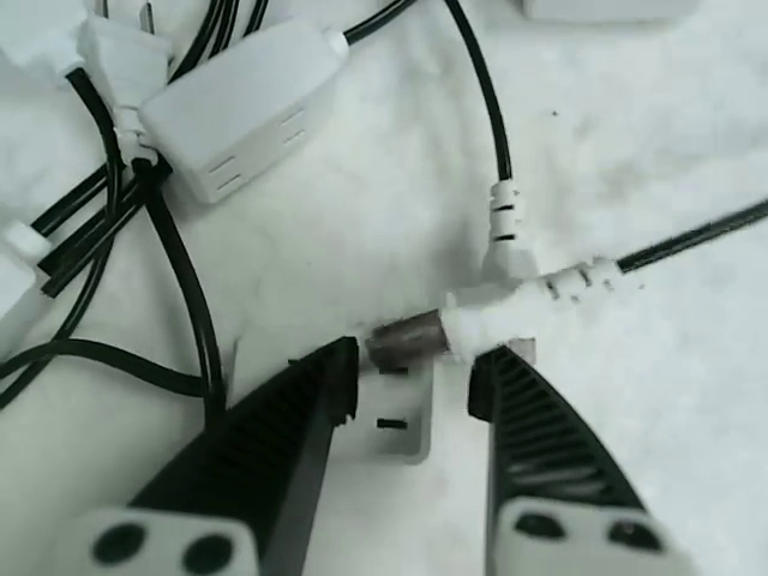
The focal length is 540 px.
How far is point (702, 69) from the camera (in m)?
0.153
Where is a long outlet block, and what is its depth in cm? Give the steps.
Location: (246, 101)
Endpoints: (168, 160), (348, 43)
Size in the image = √((348 - 168)² + (160 - 43)²) = 215 px
Actual size ≈ 5.5 cm
Depth = focal length × actual size / size in the image = 540 × 5.5 / 215 = 13.8 cm
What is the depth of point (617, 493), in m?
0.084
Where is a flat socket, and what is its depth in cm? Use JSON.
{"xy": [402, 436], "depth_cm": 14.0}
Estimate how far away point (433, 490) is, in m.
0.137
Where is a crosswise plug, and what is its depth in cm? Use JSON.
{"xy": [522, 315], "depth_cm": 12.7}
